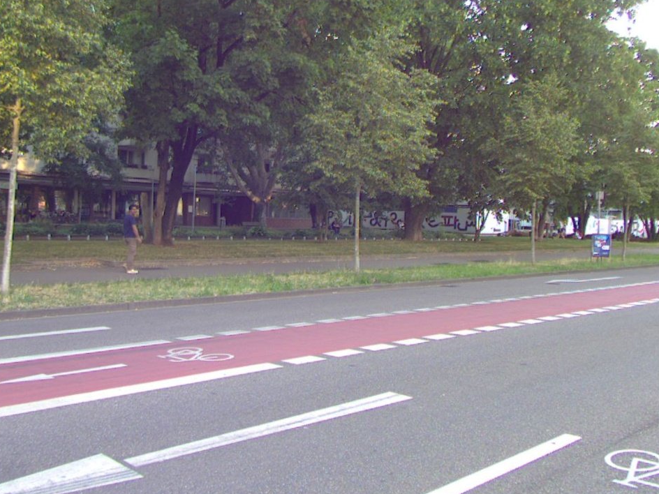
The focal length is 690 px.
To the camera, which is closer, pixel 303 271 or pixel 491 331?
pixel 491 331

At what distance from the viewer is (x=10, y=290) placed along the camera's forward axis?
12.1 metres

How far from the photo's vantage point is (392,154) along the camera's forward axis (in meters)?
18.4

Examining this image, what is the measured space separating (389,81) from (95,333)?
1179cm

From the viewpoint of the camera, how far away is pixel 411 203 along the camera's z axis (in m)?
35.0

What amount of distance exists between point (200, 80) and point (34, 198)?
4147 cm

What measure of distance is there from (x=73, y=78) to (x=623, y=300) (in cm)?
1186

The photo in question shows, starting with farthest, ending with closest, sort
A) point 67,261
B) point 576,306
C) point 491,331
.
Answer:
point 67,261 > point 576,306 > point 491,331

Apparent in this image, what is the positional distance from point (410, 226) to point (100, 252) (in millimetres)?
18774

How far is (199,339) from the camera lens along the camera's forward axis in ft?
28.8

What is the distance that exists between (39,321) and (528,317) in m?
7.91

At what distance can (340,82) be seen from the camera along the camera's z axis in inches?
896

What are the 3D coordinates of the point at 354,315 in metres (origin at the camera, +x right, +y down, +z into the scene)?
(0.37, 1.08, 11.78)

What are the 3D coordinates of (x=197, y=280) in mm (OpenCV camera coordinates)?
(-3069, 764, 15806)

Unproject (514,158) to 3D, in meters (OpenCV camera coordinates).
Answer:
(6.79, -3.23, 27.58)

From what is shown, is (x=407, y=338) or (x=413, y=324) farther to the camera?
(x=413, y=324)

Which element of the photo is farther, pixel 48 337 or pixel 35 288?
pixel 35 288

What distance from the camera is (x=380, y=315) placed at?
11.8 m

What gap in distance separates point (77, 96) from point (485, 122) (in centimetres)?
2092

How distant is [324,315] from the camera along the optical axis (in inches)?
458

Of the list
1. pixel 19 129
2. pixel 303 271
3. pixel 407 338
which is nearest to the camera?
pixel 407 338

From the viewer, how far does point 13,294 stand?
37.6 feet

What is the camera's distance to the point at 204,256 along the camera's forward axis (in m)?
21.2
